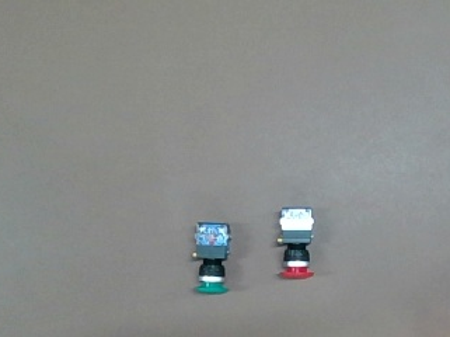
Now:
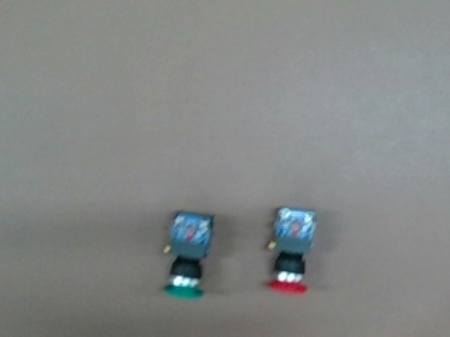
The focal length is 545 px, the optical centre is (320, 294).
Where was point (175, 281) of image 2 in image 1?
[203, 280]
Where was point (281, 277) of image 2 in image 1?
[290, 265]
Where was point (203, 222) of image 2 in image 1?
[221, 229]
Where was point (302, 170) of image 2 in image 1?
[296, 178]
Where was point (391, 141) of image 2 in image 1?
[365, 145]
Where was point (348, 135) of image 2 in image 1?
[329, 145]
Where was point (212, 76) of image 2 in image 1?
[216, 114]
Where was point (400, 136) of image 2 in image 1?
[371, 140]
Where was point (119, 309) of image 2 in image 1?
[159, 313]
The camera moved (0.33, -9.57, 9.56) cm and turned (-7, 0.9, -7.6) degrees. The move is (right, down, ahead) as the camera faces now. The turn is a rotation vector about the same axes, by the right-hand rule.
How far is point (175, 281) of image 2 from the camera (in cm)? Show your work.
In image 1: (203, 280)
Lens distortion: small
Corrected for the turn = (203, 280) rotated by (7, -0.9, 7.6) degrees = (200, 197)
Disparity in y = 197 − 281 = -84 px
Pixels from centre = 197 − 294 = -97 px
Depth = (focal length × move down − pixels from centre × move ahead) ÷ disparity = (545 × (-9.57) − (-97) × 9.56) ÷ (-84) = (-5215.65 − (-927.32)) ÷ (-84) = -4288.33 ÷ (-84) = 51.1 cm
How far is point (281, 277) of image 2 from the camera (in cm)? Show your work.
In image 1: (290, 265)
Lens distortion: small
Corrected for the turn = (290, 265) rotated by (7, -0.9, 7.6) degrees = (290, 193)
Disparity in y = 193 − 277 = -84 px
Pixels from centre = 193 − 294 = -101 px
Depth = (focal length × move down − pixels from centre × move ahead) ÷ disparity = (545 × (-9.57) − (-101) × 9.56) ÷ (-84) = (-5215.65 − (-965.56)) ÷ (-84) = -4250.09 ÷ (-84) = 50.6 cm
